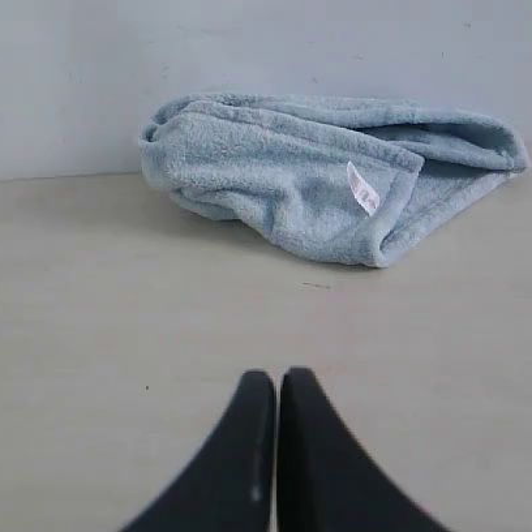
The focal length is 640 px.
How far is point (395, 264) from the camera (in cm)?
49.7
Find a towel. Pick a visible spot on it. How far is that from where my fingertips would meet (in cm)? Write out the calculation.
Where the fingertips would meet: at (279, 414), depth ≈ 12.0 cm
Towel: at (346, 180), depth ≈ 56.5 cm
Forward = object depth - fingertip depth = 56.5 - 12.0 = 44.5 cm
Right of the fingertips ≈ 5.6 cm
Down from the fingertips ≈ -8.8 cm
Straight-line distance = √(forward² + right² + down²) = √(44.5² + 5.6² + (-8.8)²) = 45.7 cm
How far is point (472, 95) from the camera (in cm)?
63.4
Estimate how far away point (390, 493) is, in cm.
7.7
